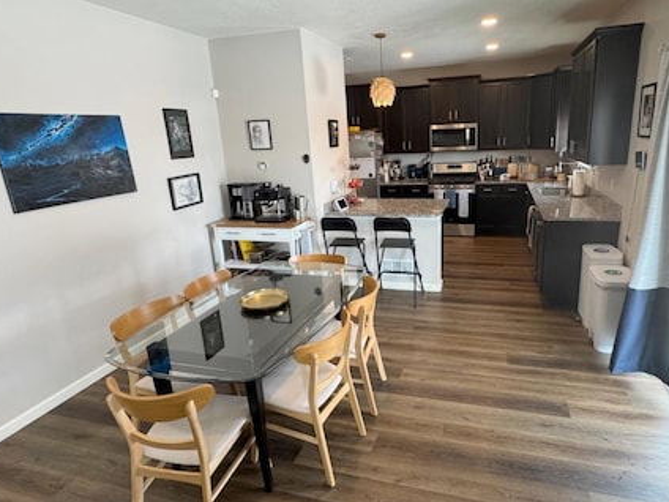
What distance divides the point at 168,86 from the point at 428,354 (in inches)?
127

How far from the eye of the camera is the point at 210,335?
87.4 inches

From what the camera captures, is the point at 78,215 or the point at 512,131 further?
the point at 512,131

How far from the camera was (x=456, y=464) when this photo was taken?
6.59 feet

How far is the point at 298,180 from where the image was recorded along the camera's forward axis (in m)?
4.25

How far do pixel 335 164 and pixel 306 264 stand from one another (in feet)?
6.13

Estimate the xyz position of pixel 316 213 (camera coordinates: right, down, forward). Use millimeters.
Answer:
(-164, -398, 4336)

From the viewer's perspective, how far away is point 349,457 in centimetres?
216

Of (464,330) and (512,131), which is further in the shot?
(512,131)

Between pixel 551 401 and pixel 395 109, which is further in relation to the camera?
pixel 395 109

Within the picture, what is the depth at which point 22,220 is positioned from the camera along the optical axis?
2734 millimetres

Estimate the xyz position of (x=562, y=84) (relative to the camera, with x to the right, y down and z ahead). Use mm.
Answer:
(3033, -2205, 4962)

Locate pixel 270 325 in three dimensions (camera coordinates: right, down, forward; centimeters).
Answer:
(-33, 41, 226)

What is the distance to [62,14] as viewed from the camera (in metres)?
2.90

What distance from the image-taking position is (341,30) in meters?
3.91

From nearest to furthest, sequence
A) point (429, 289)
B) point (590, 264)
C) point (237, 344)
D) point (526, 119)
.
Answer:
1. point (237, 344)
2. point (590, 264)
3. point (429, 289)
4. point (526, 119)

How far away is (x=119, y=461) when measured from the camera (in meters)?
2.36

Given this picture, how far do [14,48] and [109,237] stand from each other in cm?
130

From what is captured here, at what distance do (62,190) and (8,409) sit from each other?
140cm

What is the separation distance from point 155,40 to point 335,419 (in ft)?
11.1

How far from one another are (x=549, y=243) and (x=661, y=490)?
6.91 feet

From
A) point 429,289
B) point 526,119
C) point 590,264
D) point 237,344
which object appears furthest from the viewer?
point 526,119

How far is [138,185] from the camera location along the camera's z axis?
11.5 ft
